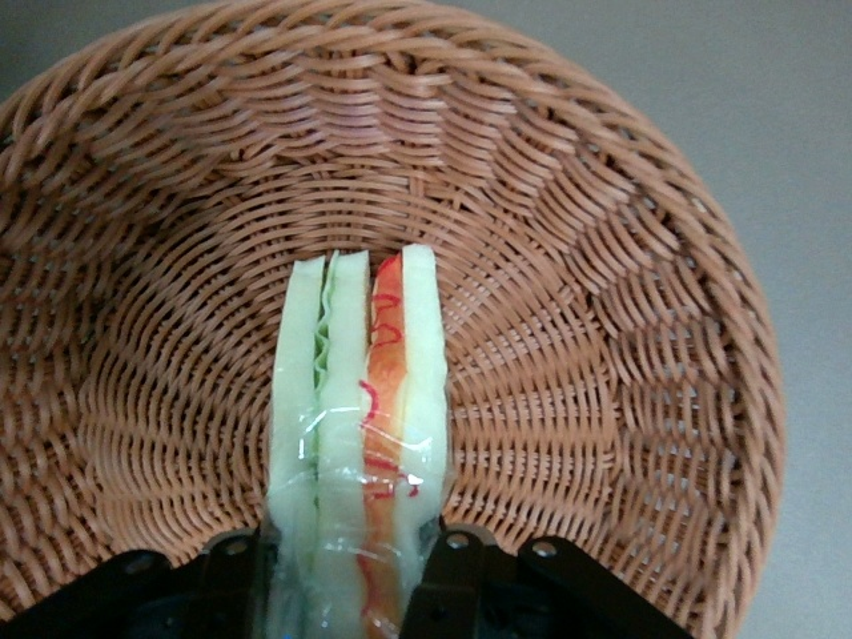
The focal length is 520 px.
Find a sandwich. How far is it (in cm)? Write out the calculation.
Location: (356, 439)
Edge pixels: (269, 436), (450, 449)
Apparent size = √((450 - 269)² + (449 - 436)²) = 181 px
True size ≈ 4.7 cm
Distance = focal length × true size / apparent size = 520 × 4.7 / 181 = 13.5 cm
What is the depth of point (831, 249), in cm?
21.1
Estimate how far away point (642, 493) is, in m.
0.199
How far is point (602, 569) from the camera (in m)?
0.104
